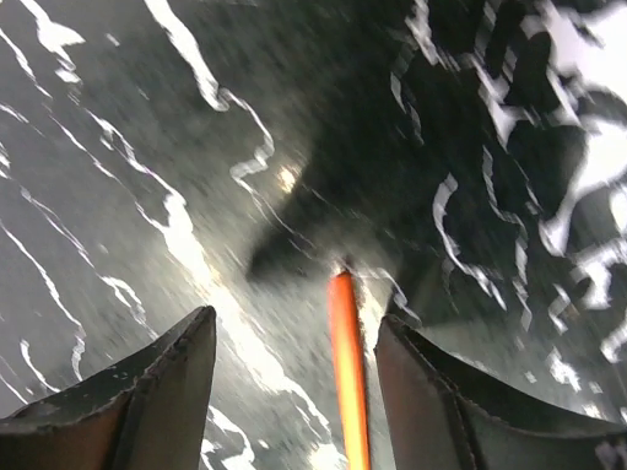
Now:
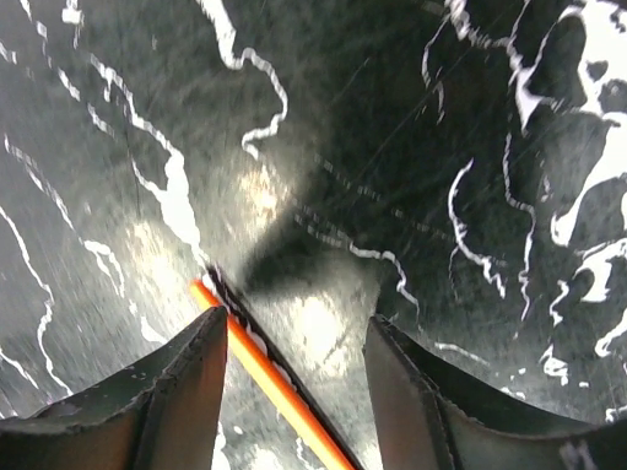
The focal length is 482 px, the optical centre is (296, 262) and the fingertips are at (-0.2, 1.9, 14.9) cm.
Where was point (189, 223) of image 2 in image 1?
[196, 257]
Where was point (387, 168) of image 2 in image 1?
[372, 192]
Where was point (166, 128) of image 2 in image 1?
[164, 170]
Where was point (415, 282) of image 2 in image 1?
[412, 298]
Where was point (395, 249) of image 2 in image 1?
[390, 267]
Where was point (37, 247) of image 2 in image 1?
[63, 285]
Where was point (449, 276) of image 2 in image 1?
[447, 290]
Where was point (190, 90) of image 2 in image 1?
[182, 134]
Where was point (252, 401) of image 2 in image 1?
[273, 417]
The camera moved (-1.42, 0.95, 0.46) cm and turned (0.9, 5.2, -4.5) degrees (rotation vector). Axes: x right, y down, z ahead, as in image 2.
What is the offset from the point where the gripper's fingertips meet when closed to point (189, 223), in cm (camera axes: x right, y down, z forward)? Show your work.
In image 1: (196, 257)
Lens distortion: small
Corrected for the turn = (196, 257) rotated by (-0.9, -5.2, 4.5) degrees = (150, 255)
Disparity in x = 150 − 189 = -39 px
Pixels from centre = 150 − 296 = -146 px
Depth = (focal length × move right − pixels from centre × move ahead) ÷ disparity = (482 × (-1.42) − (-146) × 0.46) ÷ (-39) = (-684.44 − (-67.16)) ÷ (-39) = -617.28 ÷ (-39) = 15.8 cm
Right of the camera = (x − centre x) × depth ÷ focal length = (189 − 296) × 15.8 ÷ 482 = -3.5 cm
Down from the camera = (y − centre y) × depth ÷ focal length = (223 − 262) × 15.8 ÷ 482 = -1.3 cm
Offset = (right, down, depth) − fingertips = (-3.5, -1.3, 15.8) − (-0.2, 1.9, 14.9) = (-3.3, -3.2, 0.9) cm
Between the fingers? no
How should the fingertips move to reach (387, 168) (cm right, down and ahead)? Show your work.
In image 1: (372, 192)
Lens distortion: small
Corrected for the turn = (372, 192) rotated by (-0.9, -5.2, 4.5) degrees = (332, 205)
Disparity in x = 332 − 387 = -55 px
Pixels from centre = 332 − 296 = 36 px
Depth = (focal length × move right − pixels from centre × move ahead) ÷ disparity = (482 × (-1.42) − 36 × 0.46) ÷ (-55) = (-684.44 − 16.56) ÷ (-55) = -701 ÷ (-55) = 12.7 cm
Right of the camera = (x − centre x) × depth ÷ focal length = (387 − 296) × 12.7 ÷ 482 = 2.4 cm
Down from the camera = (y − centre y) × depth ÷ focal length = (168 − 262) × 12.7 ÷ 482 = -2.5 cm
Offset = (right, down, depth) − fingertips = (2.4, -2.5, 12.7) − (-0.2, 1.9, 14.9) = (2.6, -4.4, -2.2) cm
Between the fingers? no
